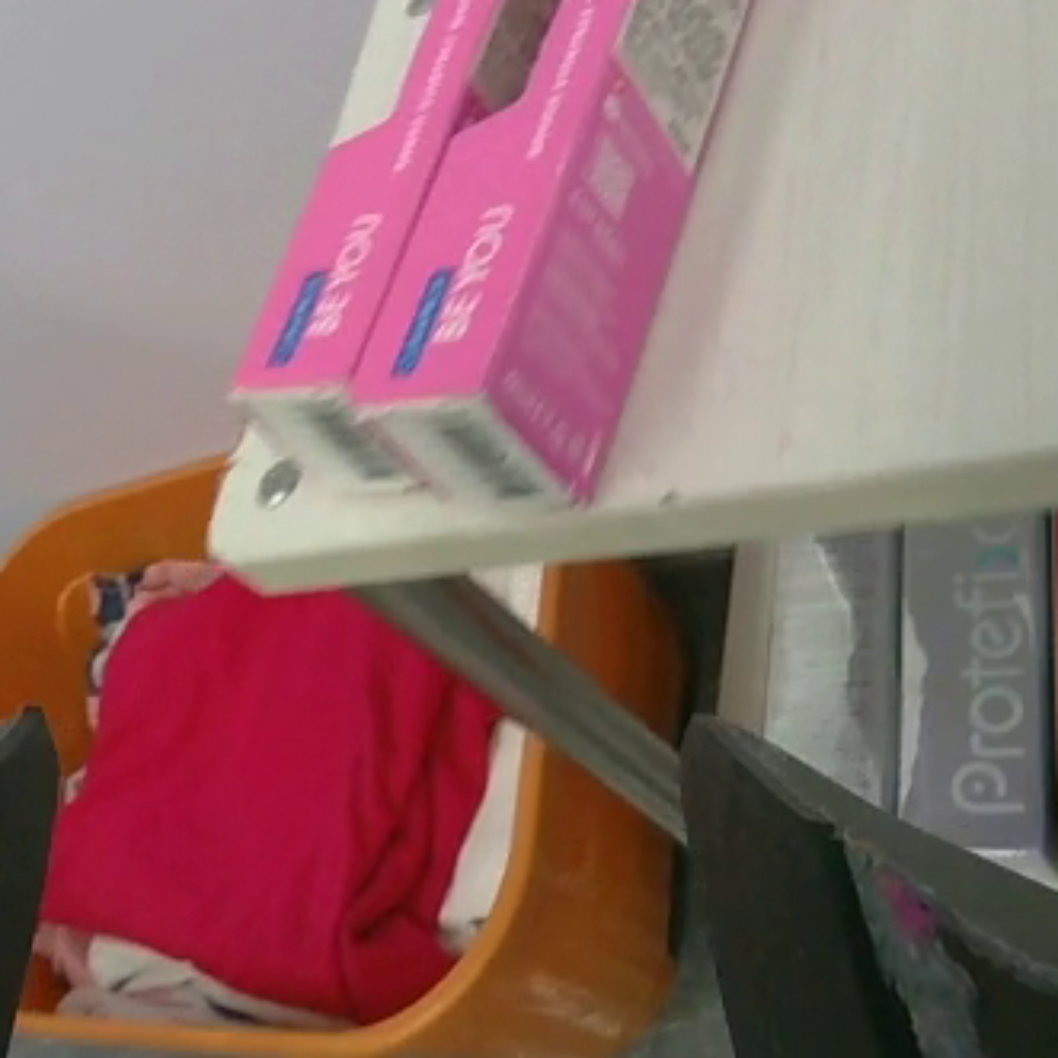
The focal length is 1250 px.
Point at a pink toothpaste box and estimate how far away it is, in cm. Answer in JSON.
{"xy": [500, 362], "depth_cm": 20.4}
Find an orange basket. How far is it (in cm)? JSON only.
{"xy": [564, 979], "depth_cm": 45.7}
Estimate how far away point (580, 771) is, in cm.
45.2
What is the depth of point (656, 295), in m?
0.238
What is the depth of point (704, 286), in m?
0.234
